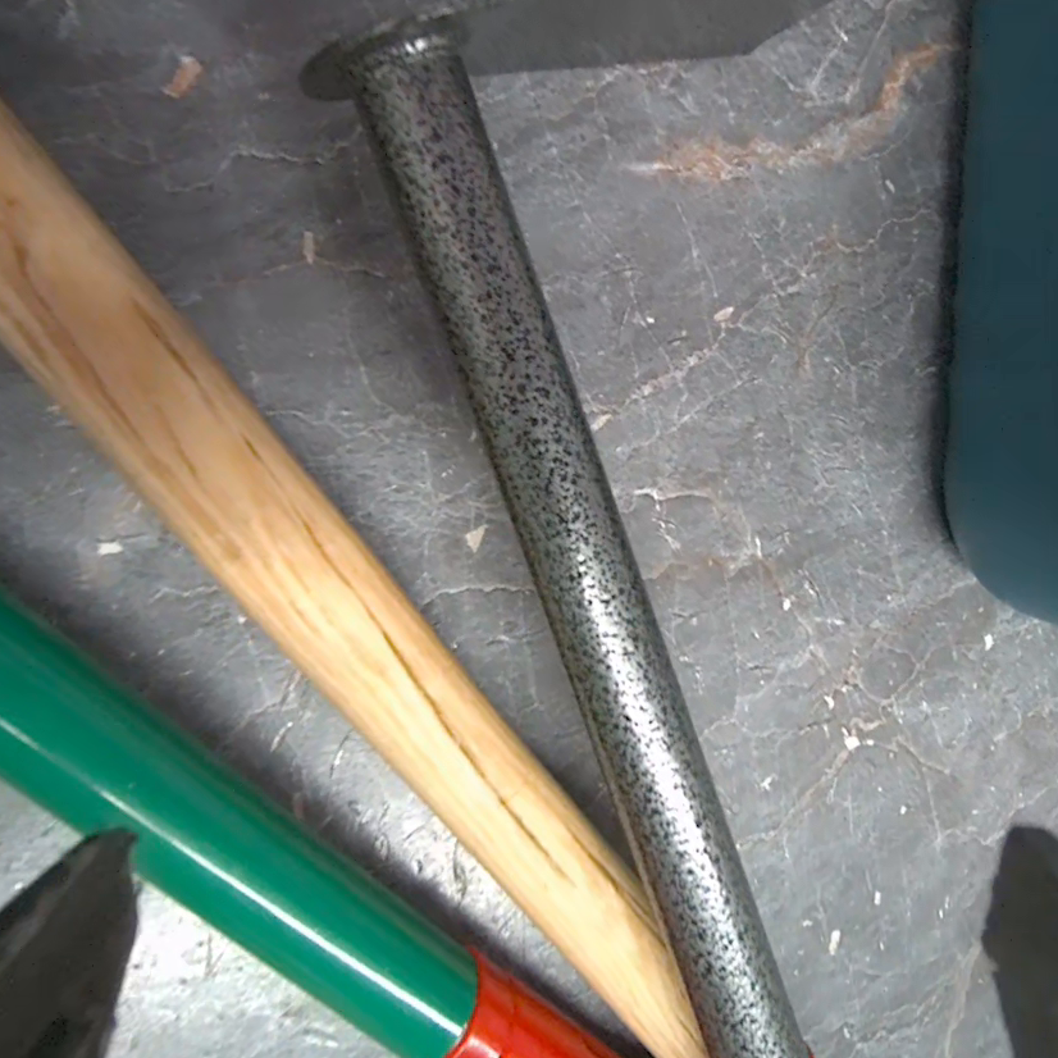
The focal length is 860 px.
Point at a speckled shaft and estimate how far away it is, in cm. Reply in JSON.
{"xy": [416, 104], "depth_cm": 15.5}
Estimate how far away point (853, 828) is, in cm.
26.0
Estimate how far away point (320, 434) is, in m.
0.189
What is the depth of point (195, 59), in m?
0.176
